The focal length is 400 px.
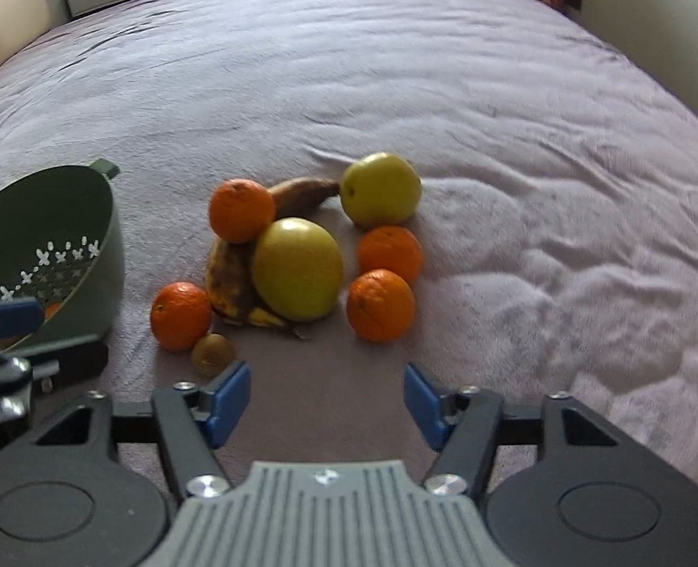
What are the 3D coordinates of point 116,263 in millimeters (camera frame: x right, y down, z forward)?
(-160, -13, 249)

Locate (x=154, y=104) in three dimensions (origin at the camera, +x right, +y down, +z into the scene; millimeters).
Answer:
(-281, -261, 504)

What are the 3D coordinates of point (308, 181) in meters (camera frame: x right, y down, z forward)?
(-0.033, -0.084, 0.328)

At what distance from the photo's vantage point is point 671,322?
0.865ft

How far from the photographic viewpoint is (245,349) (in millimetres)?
263

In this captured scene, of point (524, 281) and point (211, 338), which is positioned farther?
point (524, 281)

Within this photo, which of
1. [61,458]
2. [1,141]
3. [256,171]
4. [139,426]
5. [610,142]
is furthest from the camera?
[1,141]

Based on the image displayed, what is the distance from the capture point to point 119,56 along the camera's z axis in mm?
697

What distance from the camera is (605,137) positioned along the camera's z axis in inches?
16.86

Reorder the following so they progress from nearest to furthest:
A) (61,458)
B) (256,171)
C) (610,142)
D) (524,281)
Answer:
1. (61,458)
2. (524,281)
3. (256,171)
4. (610,142)

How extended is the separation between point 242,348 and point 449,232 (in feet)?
0.605

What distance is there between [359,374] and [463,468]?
0.619 ft

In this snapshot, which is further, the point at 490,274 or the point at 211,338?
the point at 490,274

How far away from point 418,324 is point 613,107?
0.533 meters

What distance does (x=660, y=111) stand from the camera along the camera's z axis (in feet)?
1.702

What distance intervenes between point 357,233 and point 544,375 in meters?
0.179

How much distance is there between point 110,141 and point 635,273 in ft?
2.011

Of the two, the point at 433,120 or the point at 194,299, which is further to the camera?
the point at 433,120

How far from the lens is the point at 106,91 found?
0.566m

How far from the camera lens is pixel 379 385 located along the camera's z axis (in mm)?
247

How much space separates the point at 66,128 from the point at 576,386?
0.717 meters

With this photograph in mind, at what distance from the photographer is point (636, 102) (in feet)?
1.745

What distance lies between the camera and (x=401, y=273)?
0.278 m
